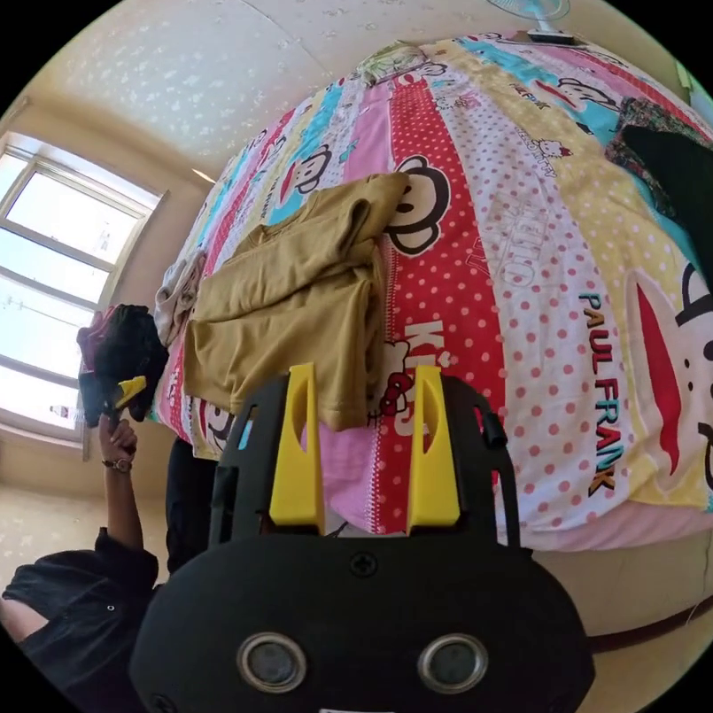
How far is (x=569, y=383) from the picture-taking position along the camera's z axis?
0.149 metres

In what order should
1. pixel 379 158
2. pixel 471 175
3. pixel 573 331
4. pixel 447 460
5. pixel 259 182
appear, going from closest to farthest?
pixel 447 460
pixel 573 331
pixel 471 175
pixel 379 158
pixel 259 182

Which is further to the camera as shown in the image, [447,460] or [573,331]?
[573,331]

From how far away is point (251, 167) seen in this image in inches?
34.74

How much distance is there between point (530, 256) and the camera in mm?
196

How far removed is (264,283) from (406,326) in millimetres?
247

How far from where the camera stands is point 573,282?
167 millimetres

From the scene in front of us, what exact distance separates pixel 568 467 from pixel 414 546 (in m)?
0.170

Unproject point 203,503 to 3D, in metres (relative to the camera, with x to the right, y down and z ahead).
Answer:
(-0.359, 0.330, 0.446)

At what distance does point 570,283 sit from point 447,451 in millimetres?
212

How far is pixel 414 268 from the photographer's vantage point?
26.9 cm

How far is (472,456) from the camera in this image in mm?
71

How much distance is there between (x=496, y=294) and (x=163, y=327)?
0.949 meters

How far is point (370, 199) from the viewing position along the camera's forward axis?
0.983 feet

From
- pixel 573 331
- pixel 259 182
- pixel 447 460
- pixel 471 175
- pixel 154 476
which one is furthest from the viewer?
pixel 154 476

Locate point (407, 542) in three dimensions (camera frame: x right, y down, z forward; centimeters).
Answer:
(1.1, 4.1, 4.5)

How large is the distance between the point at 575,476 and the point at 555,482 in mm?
16

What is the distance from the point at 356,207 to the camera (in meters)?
0.295

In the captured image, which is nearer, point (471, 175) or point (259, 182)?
point (471, 175)

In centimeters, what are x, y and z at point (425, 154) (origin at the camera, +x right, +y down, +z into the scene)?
(10.5, -32.1, 31.2)

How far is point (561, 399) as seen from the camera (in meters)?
0.149

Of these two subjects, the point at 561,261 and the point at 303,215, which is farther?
the point at 303,215

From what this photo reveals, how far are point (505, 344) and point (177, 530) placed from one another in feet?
2.331
